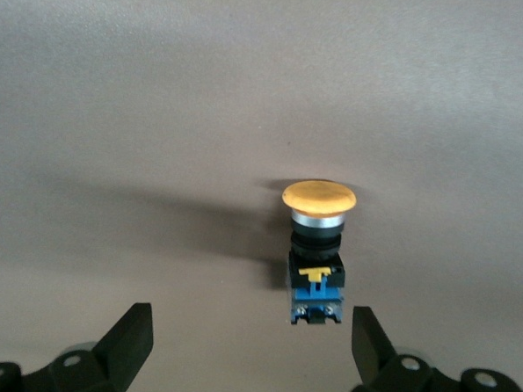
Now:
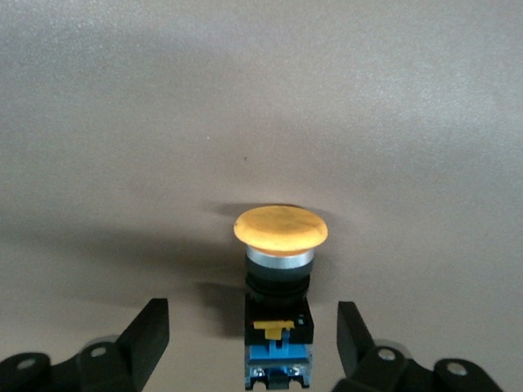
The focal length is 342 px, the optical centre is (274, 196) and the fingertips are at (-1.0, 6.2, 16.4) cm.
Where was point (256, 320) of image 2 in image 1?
[300, 267]
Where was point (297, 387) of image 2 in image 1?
[331, 322]
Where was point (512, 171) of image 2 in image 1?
[508, 150]
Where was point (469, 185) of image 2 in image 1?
[472, 162]
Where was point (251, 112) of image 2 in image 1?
[292, 105]
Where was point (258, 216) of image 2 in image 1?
[301, 188]
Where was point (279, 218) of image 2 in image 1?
[317, 189]
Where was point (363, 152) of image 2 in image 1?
[383, 136]
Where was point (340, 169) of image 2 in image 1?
[365, 150]
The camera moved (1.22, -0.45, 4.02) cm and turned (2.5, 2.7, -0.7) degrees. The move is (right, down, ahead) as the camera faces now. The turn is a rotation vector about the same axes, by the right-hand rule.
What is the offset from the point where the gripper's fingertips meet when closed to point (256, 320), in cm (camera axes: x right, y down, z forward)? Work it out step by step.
In image 1: (300, 267)
Lens distortion: small
Without the rotation = (300, 267) rotated by (-2.5, -2.7, 0.7) degrees = (283, 283)
Parallax in y = 283 - 320 = -37 px
Pixels from centre = 283 - 196 = 87 px
Depth = (focal length × move down - pixels from centre × move ahead) / parallax = (342 × (-0.45) - 87 × 4.02) / (-37) = (-153.9 - 349.74) / (-37) = -503.64 / (-37) = 13.6 cm
Right of the camera = (x - centre x) × depth / focal length = (256 - 274) × 13.6 / 342 = -0.7 cm
Down from the camera = (y - centre y) × depth / focal length = (320 - 196) × 13.6 / 342 = 4.9 cm
Offset = (right, down, depth) - fingertips = (-0.7, 4.9, 13.6) - (-1.0, 6.2, 16.4) = (0.3, -1.3, -2.8) cm
Would the fingertips close on that exact spot? maybe
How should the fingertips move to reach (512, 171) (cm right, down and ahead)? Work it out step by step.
In image 1: (508, 150)
Lens distortion: small
Without the rotation = (508, 150) rotated by (-2.5, -2.7, 0.7) degrees = (484, 169)
Parallax in x = 484 - 512 = -28 px
Pixels from centre = 484 - 274 = 210 px
Depth = (focal length × move right - pixels from centre × move ahead) / parallax = (342 × 1.22 - 210 × 4.02) / (-28) = (417.24 - 844.2) / (-28) = -426.96 / (-28) = 15.2 cm
Right of the camera = (x - centre x) × depth / focal length = (512 - 274) × 15.2 / 342 = 10.6 cm
Down from the camera = (y - centre y) × depth / focal length = (171 - 196) × 15.2 / 342 = -1.1 cm
Offset = (right, down, depth) - fingertips = (10.6, -1.1, 15.2) - (-1.0, 6.2, 16.4) = (11.6, -7.3, -1.2) cm
Would the fingertips close on that exact spot? no
